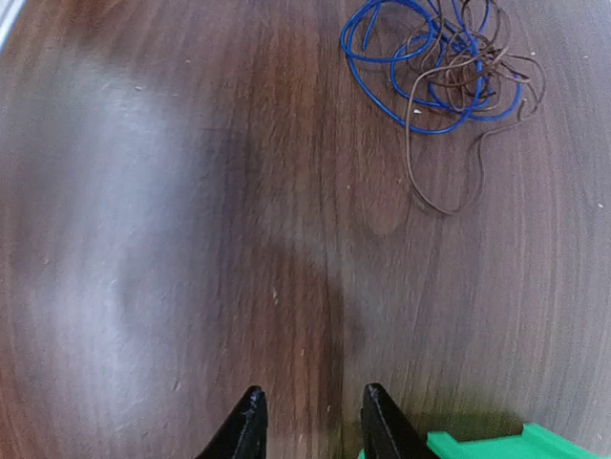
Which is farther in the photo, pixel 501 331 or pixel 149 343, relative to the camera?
pixel 501 331

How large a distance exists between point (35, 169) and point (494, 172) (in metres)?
0.28

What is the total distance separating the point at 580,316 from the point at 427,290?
162 millimetres

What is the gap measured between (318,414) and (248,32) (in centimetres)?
21.6

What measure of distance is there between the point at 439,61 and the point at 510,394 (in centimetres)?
23.2

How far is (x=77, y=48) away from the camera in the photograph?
144 millimetres

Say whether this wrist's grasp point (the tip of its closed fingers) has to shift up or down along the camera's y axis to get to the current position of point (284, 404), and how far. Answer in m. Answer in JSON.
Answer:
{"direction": "down", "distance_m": 0.036}

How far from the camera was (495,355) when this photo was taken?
0.17 metres

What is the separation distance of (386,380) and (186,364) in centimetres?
10.5

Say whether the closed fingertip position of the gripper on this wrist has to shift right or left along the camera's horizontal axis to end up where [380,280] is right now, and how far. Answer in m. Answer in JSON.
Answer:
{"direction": "right", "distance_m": 0.035}

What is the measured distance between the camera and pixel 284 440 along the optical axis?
0.15 m

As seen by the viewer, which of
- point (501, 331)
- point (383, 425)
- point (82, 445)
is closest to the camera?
point (383, 425)

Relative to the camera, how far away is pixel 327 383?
155 millimetres

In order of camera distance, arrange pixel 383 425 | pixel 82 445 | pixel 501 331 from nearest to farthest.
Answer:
pixel 383 425, pixel 82 445, pixel 501 331

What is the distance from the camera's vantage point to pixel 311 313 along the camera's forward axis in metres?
0.16

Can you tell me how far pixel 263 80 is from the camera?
16.2 centimetres

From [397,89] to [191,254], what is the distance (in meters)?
0.15

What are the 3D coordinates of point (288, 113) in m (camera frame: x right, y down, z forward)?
(-0.011, -0.060, 0.163)

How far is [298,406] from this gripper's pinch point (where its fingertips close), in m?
0.07

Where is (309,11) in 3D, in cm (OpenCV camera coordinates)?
(0.0, -13.4, 17.1)

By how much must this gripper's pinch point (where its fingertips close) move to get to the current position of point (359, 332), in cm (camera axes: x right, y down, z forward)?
(2.4, -0.1, 6.8)

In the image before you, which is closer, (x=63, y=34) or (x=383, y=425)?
(x=383, y=425)

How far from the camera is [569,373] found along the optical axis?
0.19m

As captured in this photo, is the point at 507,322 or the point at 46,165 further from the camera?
the point at 507,322

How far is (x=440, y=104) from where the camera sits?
7.11 inches

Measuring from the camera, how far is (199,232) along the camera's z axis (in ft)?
0.49

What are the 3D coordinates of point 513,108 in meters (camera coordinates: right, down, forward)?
(0.147, -0.086, 0.193)
